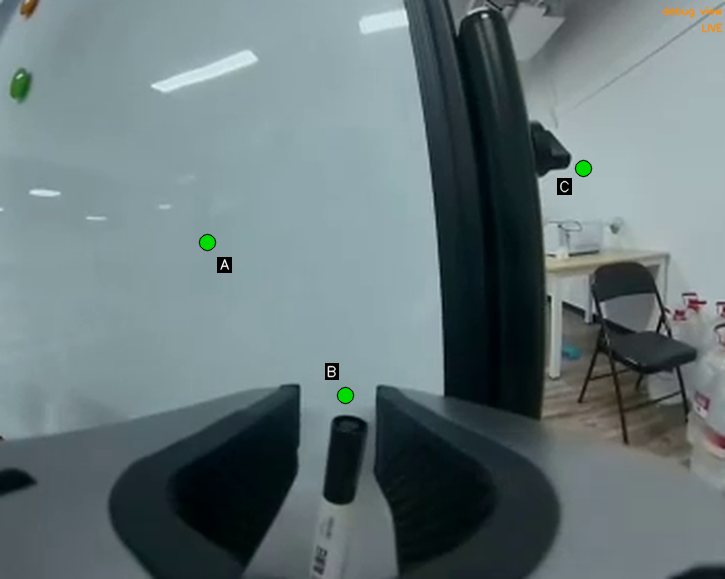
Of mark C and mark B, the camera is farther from mark C.
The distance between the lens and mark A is 14.1 centimetres.
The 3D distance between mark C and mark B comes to 379.2 centimetres.
